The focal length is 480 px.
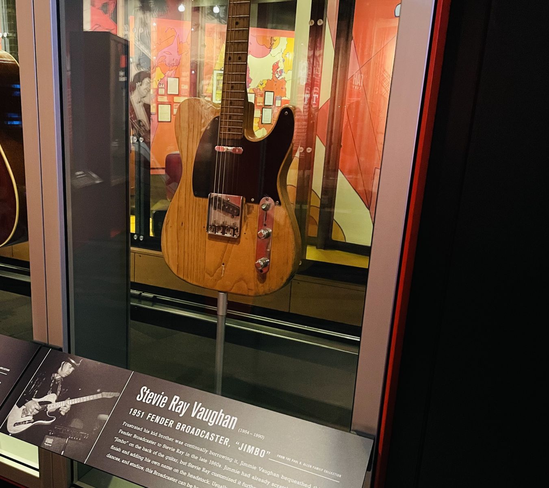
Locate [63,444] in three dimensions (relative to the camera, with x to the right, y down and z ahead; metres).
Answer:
(-0.43, 0.41, 0.97)

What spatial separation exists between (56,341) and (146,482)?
1.47 ft

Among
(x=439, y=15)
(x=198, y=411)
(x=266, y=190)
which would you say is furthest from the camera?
(x=266, y=190)

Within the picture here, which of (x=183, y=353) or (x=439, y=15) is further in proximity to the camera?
(x=183, y=353)

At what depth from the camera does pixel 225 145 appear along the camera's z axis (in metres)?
1.16

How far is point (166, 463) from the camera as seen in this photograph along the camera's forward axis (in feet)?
2.99

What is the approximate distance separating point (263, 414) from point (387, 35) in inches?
34.6

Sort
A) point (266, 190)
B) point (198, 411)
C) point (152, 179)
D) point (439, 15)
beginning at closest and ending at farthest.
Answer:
point (439, 15)
point (198, 411)
point (266, 190)
point (152, 179)

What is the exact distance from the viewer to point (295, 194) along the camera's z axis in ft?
4.32

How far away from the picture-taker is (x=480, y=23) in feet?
2.30

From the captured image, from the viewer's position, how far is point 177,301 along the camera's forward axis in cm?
142

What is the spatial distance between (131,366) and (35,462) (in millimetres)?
339

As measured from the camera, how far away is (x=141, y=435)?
954 mm

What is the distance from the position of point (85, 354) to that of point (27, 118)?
62 cm

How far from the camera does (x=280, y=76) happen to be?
4.09ft

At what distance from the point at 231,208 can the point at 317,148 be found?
0.30 meters

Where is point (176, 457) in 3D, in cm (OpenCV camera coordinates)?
(-19, 41, 92)

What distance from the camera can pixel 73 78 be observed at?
110 centimetres

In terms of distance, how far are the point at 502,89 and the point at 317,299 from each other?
0.75 meters

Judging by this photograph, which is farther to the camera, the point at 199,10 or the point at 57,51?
the point at 199,10

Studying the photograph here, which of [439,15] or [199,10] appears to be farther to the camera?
[199,10]

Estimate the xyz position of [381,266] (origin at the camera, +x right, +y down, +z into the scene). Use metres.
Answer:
(0.18, 0.04, 0.81)

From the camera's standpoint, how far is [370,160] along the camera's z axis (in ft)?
3.97
